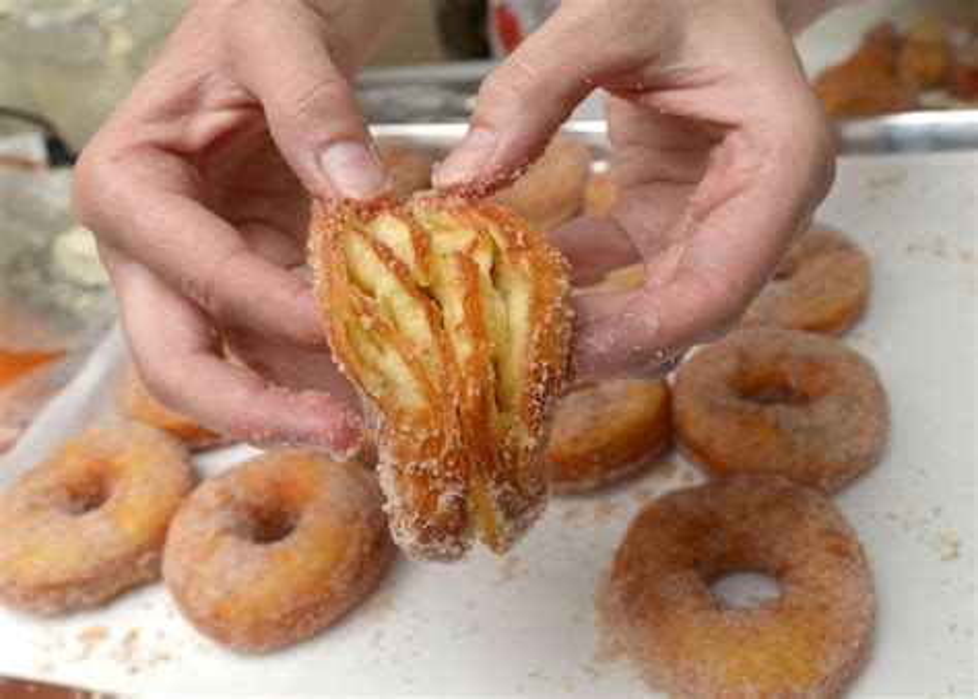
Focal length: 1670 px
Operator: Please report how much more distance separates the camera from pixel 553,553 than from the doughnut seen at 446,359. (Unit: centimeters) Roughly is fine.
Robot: about 15 cm
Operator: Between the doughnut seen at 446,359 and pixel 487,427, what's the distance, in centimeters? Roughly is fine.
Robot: about 2 cm
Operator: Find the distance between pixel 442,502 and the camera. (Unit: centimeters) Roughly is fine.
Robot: about 36 cm
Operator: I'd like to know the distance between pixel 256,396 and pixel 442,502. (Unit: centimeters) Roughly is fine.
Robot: about 6 cm
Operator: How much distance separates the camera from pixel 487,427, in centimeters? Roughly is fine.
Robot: about 35 cm
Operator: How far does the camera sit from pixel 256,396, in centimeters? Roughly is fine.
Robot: about 39 cm
